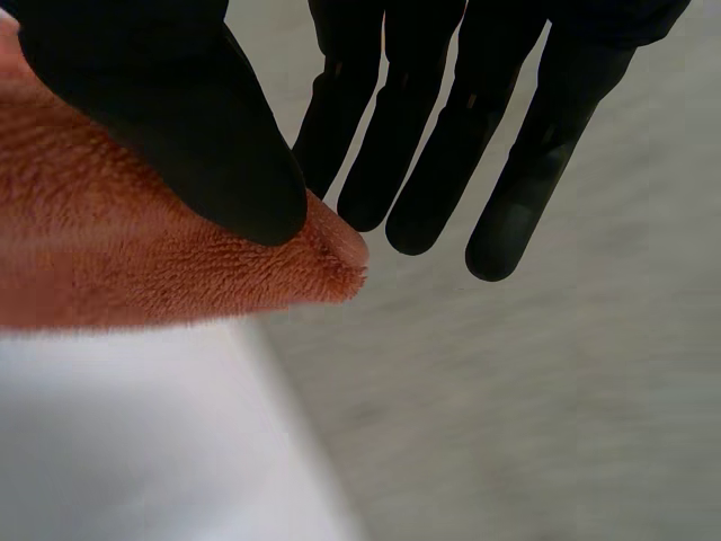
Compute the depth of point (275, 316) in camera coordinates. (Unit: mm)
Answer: 526 millimetres.
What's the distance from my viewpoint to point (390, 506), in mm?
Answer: 448 millimetres.
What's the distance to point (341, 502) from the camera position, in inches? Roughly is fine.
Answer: 18 inches.
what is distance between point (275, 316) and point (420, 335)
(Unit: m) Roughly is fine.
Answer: 0.17 metres.
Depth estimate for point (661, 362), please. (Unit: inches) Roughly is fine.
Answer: 16 inches.
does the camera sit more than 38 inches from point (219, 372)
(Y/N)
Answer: N.
